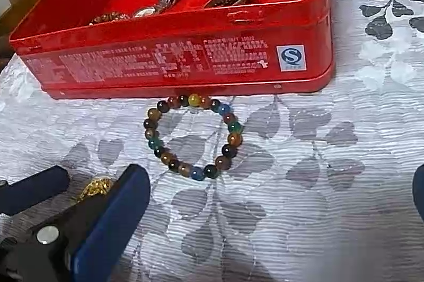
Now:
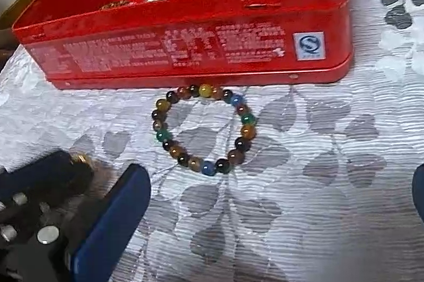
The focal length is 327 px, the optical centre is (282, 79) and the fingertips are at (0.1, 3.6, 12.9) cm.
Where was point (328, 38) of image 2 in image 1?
[309, 50]
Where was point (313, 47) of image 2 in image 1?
[295, 59]
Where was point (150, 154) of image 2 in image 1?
[142, 160]
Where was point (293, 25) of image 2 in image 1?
[276, 38]
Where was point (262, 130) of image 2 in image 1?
[248, 137]
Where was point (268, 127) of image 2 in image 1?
[253, 135]
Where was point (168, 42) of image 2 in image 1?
[158, 54]
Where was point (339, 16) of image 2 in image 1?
[319, 29]
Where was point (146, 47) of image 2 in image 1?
[137, 59]
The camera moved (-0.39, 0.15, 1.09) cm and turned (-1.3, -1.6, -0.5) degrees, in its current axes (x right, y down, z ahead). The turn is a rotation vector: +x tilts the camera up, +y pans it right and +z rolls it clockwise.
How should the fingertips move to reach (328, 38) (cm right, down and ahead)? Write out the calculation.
Match in image 1: (309, 50)
Lens distortion: small
With the camera's turn undone = (309, 50) rotated by (1.3, 1.6, 0.5) degrees = (319, 43)
Shift in x = 319 - 328 = -9 px, too small to triangulate
Depth by eye: about 16.6 cm
Right of the camera = (x - centre x) * depth / focal length = (328 - 282) * 16.6 / 327 = 2.3 cm
Down from the camera = (y - centre y) * depth / focal length = (38 - 79) * 16.6 / 327 = -2.1 cm
Offset = (right, down, depth) - fingertips = (2.3, -2.1, 16.6) - (0.1, 3.6, 12.9) = (2.2, -5.7, 3.7) cm
If I closed now, would that point be between the fingertips? no
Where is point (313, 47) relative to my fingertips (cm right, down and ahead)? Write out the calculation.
Match in image 1: (295, 59)
Lens distortion: small
With the camera's turn undone = (295, 59) rotated by (1.3, 1.6, 0.5) degrees = (304, 52)
Shift in x = 304 - 313 = -9 px, too small to triangulate
Depth by eye: about 17.1 cm
Right of the camera = (x - centre x) * depth / focal length = (313 - 282) * 17.1 / 327 = 1.6 cm
Down from the camera = (y - centre y) * depth / focal length = (47 - 79) * 17.1 / 327 = -1.7 cm
Offset = (right, down, depth) - fingertips = (1.6, -1.7, 17.1) - (0.1, 3.6, 12.9) = (1.5, -5.3, 4.2) cm
If I closed now, would that point be between the fingertips? no
